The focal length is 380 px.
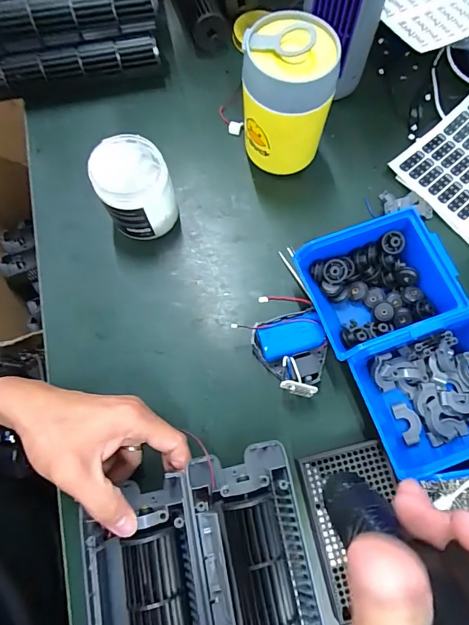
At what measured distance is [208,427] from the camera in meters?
0.372

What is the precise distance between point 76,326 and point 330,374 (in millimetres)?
267

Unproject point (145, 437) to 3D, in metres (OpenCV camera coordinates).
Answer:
(-0.072, 0.103, 0.311)

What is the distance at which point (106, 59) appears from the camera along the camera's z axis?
495mm

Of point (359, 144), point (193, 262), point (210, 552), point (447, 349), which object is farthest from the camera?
point (359, 144)

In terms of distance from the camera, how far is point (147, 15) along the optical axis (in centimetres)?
47.8

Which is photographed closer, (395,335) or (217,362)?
(395,335)

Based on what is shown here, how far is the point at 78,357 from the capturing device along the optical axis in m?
0.390

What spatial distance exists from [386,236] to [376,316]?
8.4 centimetres

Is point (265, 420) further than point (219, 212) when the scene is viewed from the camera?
No

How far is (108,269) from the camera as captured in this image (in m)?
0.437

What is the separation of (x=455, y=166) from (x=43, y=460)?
0.540 m

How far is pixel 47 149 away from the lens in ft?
1.614

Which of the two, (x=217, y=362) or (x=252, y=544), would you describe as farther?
(x=217, y=362)

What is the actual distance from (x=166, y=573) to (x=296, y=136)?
1.369 feet

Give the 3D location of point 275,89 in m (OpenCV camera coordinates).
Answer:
(0.040, -0.212, 0.367)

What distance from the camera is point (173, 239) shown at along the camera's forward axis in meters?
0.451

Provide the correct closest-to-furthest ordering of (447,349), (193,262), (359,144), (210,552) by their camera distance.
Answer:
(210,552), (447,349), (193,262), (359,144)

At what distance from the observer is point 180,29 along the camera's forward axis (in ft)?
1.780

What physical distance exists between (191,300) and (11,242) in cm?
84.4

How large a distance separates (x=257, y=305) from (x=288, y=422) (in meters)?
0.129

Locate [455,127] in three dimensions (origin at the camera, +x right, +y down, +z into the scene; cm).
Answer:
(28.5, -23.7, 47.9)

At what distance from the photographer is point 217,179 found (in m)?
0.475
